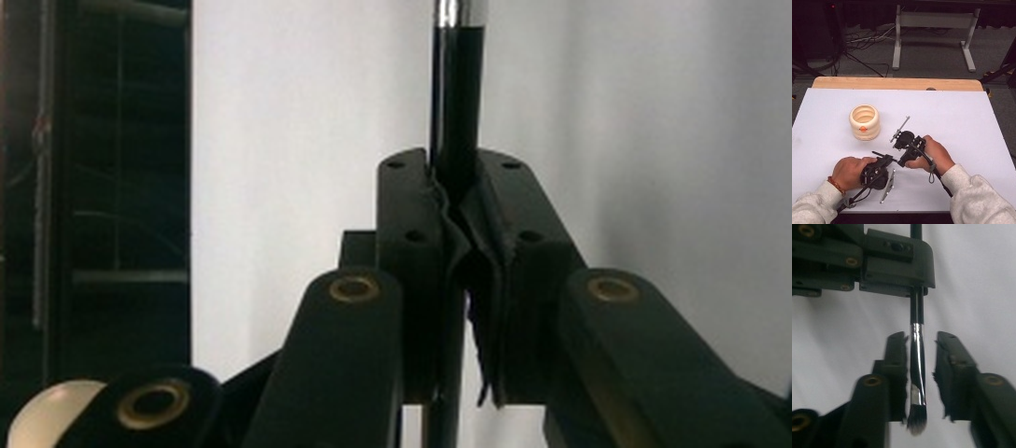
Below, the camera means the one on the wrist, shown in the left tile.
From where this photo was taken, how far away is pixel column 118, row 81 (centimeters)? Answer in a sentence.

Relative to the camera, pixel column 118, row 81 sits at a depth of 165.0 centimeters.

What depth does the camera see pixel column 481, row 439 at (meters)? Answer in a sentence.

The distance from the camera to pixel column 481, row 439 is 0.143 meters.

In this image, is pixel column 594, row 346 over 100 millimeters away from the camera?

Nope.

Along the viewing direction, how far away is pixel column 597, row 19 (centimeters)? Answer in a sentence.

The camera is separated from pixel column 597, row 19 by 11.5 centimeters.

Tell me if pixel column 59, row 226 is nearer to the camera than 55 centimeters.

Nope.

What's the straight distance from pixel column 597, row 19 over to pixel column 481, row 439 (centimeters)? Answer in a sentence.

In the real scene, pixel column 597, row 19 and pixel column 481, row 439 are separated by 10.0 centimeters, point to point.

